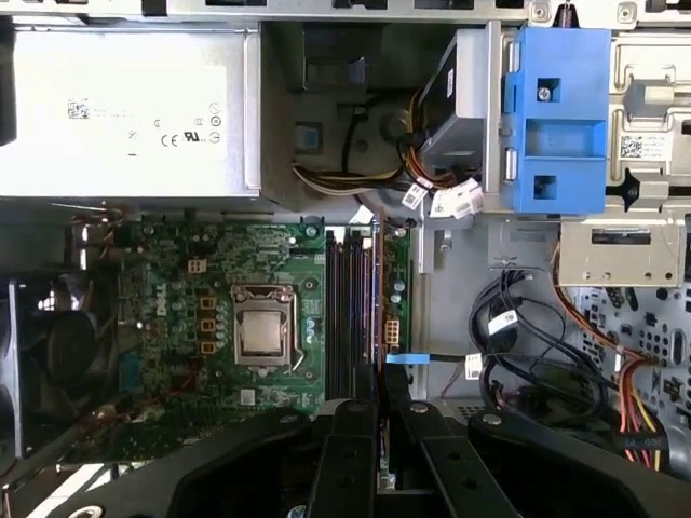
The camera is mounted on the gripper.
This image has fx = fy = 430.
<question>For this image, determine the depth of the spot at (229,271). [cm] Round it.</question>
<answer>35 cm</answer>
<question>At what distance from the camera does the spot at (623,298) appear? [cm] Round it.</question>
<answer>31 cm</answer>
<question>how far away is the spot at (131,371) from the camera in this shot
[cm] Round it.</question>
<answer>35 cm</answer>
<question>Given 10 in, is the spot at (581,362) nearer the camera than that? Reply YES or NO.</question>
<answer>NO</answer>
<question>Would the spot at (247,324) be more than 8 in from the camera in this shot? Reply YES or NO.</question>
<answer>YES</answer>
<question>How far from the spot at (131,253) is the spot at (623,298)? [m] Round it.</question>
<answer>0.38 m</answer>
